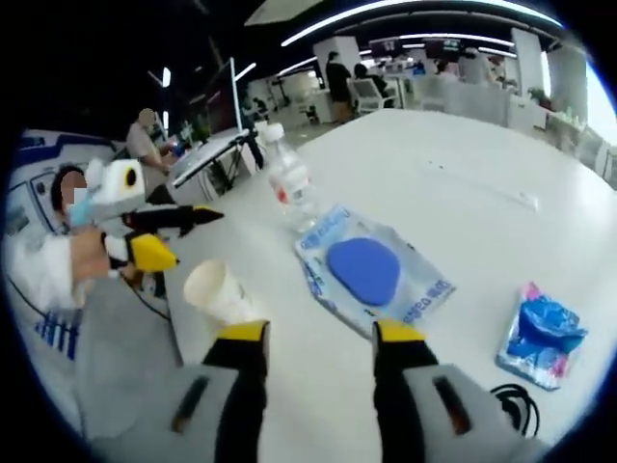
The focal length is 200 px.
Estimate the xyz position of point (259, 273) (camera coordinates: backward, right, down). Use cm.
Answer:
(-30.1, -9.0, 6.1)

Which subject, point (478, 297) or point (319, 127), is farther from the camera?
point (319, 127)

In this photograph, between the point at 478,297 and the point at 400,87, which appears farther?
the point at 400,87

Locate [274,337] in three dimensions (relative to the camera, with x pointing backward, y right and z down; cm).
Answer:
(-21.7, -5.2, 12.4)

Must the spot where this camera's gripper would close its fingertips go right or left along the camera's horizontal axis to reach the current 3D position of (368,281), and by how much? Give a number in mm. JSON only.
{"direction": "right", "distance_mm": 49}

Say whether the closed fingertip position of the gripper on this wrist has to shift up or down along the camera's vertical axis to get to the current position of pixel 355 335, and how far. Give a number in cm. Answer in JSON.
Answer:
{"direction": "down", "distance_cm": 5.3}

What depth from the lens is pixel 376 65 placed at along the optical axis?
2.544 metres

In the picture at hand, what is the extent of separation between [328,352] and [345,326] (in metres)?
0.035

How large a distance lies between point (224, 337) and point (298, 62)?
20.190 ft

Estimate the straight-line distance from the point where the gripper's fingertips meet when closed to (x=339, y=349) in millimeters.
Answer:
90

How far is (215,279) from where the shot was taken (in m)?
0.228

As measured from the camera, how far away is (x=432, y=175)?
0.360m

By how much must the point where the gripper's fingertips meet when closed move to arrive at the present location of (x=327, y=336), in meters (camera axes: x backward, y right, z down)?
(-0.075, -0.001, 0.057)

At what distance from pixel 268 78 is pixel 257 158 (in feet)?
17.531

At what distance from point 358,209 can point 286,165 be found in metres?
0.148

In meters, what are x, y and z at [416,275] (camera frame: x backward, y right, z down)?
(-0.212, 0.115, 0.048)

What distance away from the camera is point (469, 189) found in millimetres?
298

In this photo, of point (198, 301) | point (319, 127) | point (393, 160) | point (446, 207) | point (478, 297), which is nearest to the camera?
point (478, 297)

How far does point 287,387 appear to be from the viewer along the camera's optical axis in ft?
0.548

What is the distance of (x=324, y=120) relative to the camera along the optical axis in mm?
3848

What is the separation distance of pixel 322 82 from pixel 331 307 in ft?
18.974

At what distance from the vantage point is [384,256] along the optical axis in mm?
244

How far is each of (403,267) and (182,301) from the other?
14.57 inches

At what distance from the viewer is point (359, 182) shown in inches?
16.08

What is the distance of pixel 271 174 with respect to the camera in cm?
27.3

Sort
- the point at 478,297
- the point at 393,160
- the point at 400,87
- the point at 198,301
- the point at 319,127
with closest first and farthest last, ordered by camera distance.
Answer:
the point at 478,297
the point at 198,301
the point at 393,160
the point at 400,87
the point at 319,127

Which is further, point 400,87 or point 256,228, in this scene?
point 400,87
